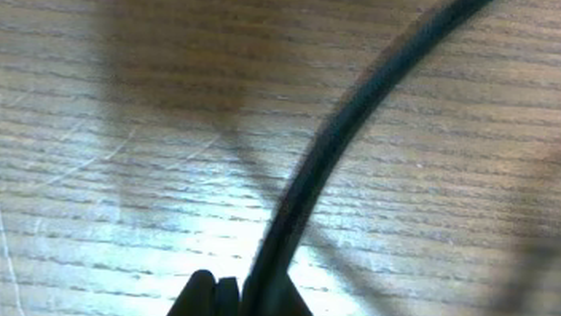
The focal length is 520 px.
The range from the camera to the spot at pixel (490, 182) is 0.141 m.
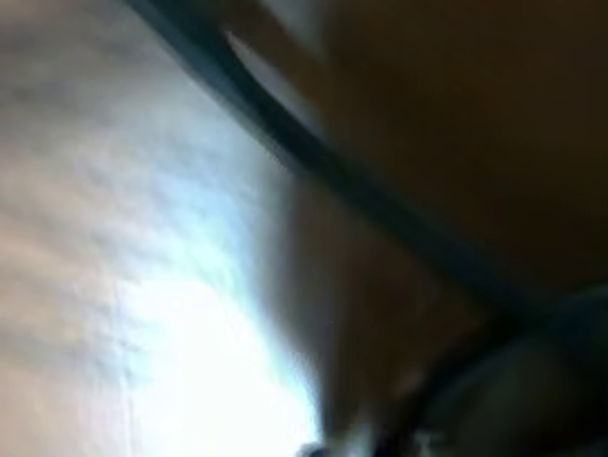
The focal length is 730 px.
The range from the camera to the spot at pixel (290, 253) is 0.090 m.
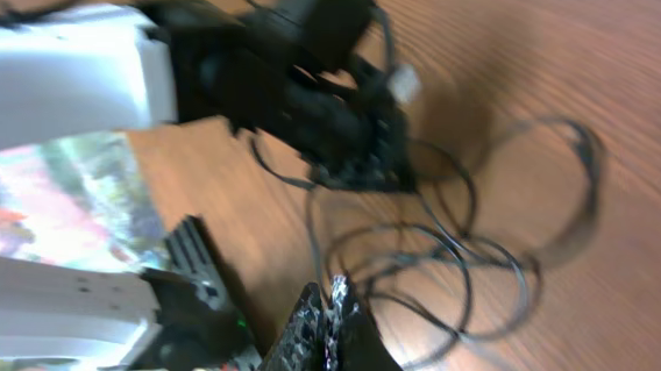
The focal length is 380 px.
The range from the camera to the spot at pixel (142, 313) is 0.312 m.
